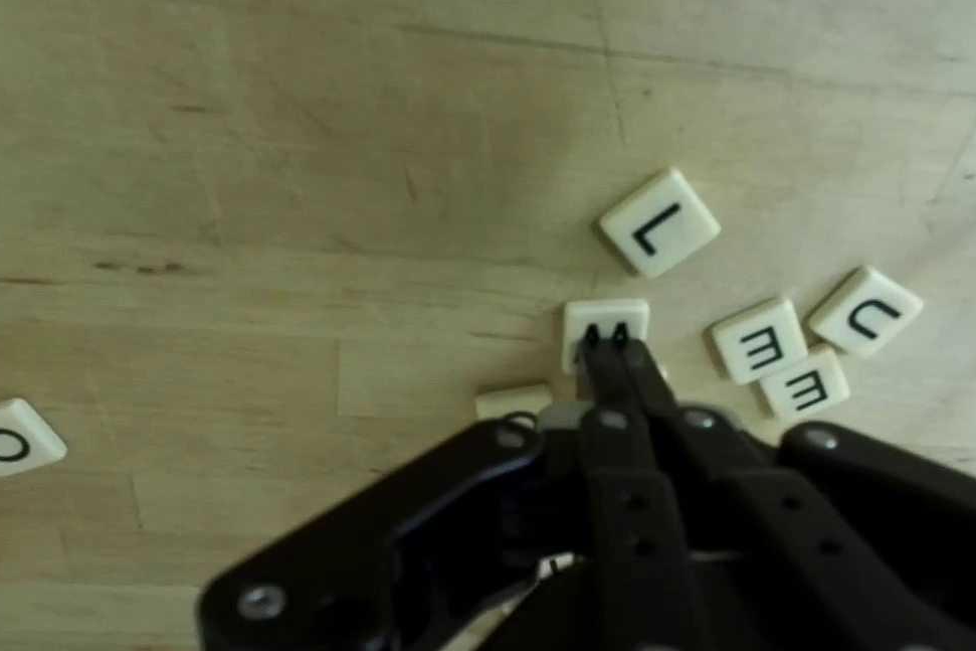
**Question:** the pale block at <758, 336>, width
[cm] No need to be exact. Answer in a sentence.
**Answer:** The physical width of the pale block at <758, 336> comes out to 2 centimetres.

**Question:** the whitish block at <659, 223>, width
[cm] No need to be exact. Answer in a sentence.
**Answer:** The physical width of the whitish block at <659, 223> comes out to 2 centimetres.

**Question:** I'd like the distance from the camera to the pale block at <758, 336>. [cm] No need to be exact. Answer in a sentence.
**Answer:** The range from the camera to the pale block at <758, 336> is 17 centimetres.

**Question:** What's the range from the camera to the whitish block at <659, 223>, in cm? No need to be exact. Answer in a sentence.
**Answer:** The z-distance from the camera to the whitish block at <659, 223> is 15 centimetres.

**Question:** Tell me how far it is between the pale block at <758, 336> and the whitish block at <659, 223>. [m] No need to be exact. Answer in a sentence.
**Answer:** The vector from the pale block at <758, 336> to the whitish block at <659, 223> has a length of 0.04 metres.

